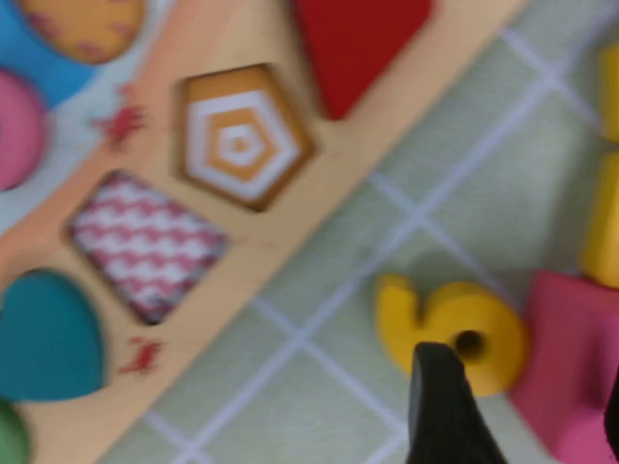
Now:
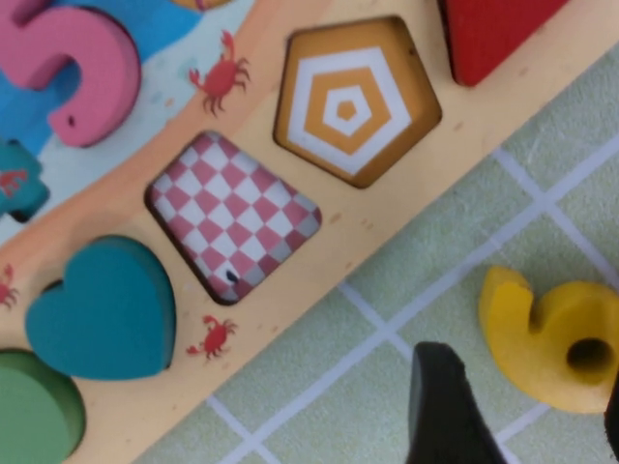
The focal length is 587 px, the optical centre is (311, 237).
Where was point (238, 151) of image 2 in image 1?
[147, 185]
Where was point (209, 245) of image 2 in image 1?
[130, 271]
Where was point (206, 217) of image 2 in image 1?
[124, 246]
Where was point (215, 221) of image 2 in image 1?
[133, 250]
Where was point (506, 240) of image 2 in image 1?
[392, 248]
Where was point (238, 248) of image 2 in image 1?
[157, 273]
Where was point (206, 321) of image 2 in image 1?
[132, 342]
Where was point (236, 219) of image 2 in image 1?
[153, 247]
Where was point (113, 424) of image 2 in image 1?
[58, 443]
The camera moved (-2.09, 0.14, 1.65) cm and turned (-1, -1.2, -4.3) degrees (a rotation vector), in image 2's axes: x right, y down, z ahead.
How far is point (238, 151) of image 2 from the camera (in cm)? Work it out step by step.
Match in image 1: (147, 185)
Lens distortion: small
Corrected for the turn = (147, 185) rotated by (1, 1.2, 4.3) degrees = (165, 163)
Shift in x = 165 - 238 = -73 px
Pixels from centre = 165 - 311 = -146 px
Depth = (focal length * move right - pixels from centre * move ahead) / shift = (587 * (-2.09) - (-146) * 1.65) / (-73) = (-1226.83 - (-240.9)) / (-73) = -985.93 / (-73) = 13.5 cm
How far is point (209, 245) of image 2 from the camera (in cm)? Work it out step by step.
Match in image 1: (130, 271)
Lens distortion: small
Corrected for the turn = (130, 271) rotated by (1, 1.2, 4.3) degrees = (142, 247)
Shift in x = 142 - 209 = -67 px
Pixels from centre = 142 - 311 = -169 px
Depth = (focal length * move right - pixels from centre * move ahead) / shift = (587 * (-2.09) - (-169) * 1.65) / (-67) = (-1226.83 - (-278.85)) / (-67) = -947.98 / (-67) = 14.1 cm
